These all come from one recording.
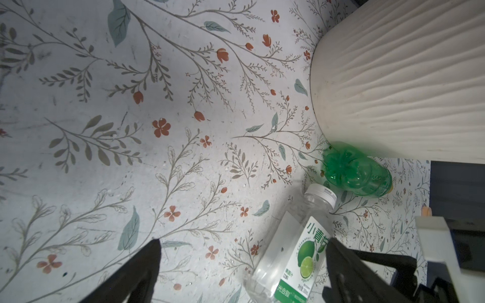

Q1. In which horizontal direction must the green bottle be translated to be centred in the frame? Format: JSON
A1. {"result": "left"}

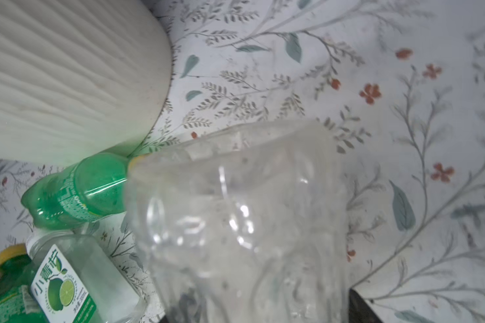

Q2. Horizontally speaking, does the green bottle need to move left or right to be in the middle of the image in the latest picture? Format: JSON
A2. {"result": "right"}

